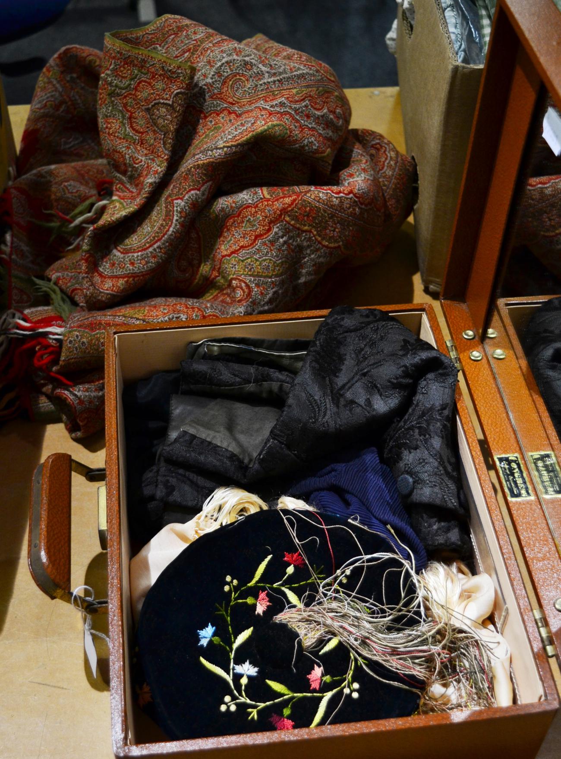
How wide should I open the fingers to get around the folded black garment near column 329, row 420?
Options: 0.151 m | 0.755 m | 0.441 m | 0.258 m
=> 0.258 m
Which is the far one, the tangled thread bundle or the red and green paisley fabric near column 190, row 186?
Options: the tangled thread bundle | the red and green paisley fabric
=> the red and green paisley fabric
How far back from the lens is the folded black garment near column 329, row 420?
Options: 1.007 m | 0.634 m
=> 1.007 m
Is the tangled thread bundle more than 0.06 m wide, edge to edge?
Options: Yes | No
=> Yes
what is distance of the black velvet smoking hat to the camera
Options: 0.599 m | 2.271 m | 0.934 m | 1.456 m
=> 0.934 m
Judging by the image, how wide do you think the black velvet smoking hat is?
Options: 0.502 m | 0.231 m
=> 0.231 m
